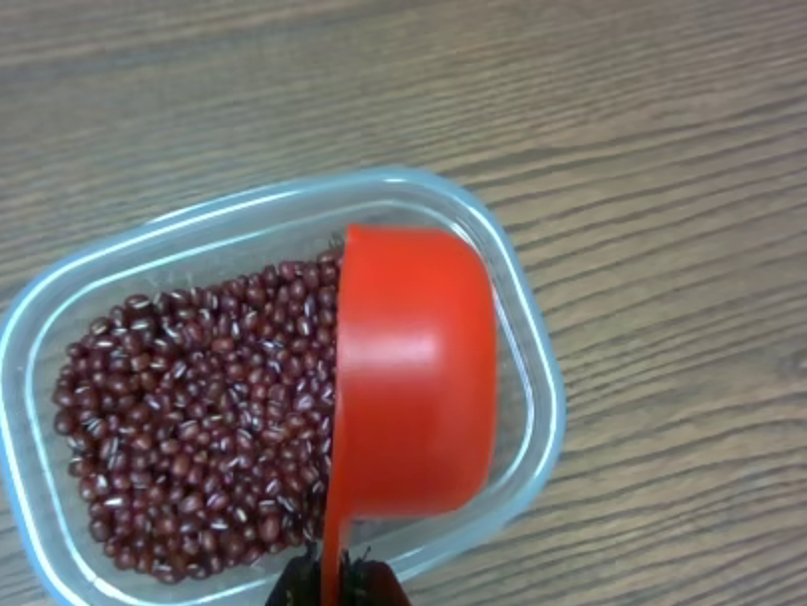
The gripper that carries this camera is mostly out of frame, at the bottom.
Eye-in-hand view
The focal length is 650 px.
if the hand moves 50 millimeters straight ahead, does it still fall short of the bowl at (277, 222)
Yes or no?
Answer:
yes
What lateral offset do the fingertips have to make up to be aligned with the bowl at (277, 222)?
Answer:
0.024 meters left
